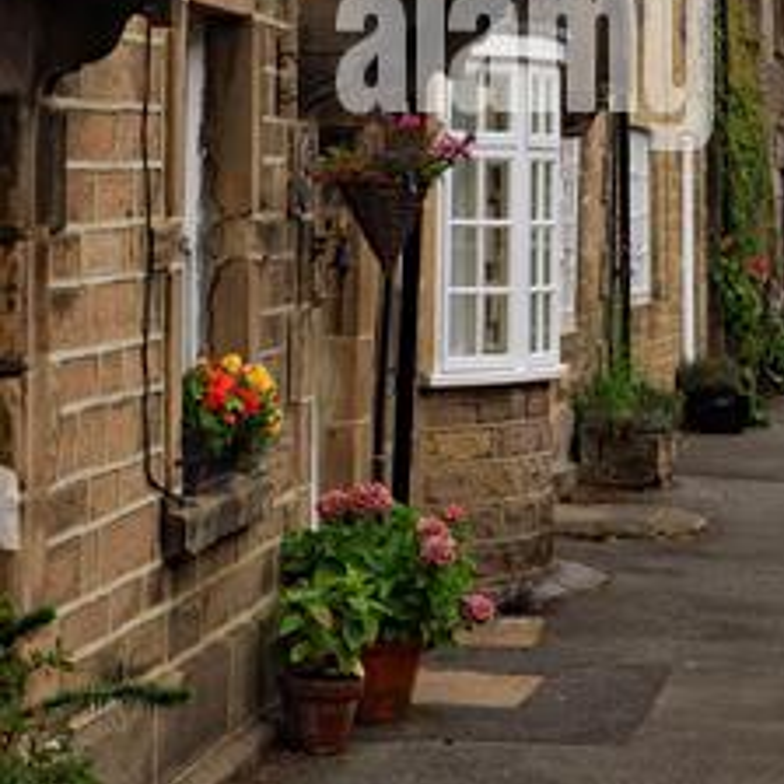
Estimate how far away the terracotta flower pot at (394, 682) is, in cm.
874.2
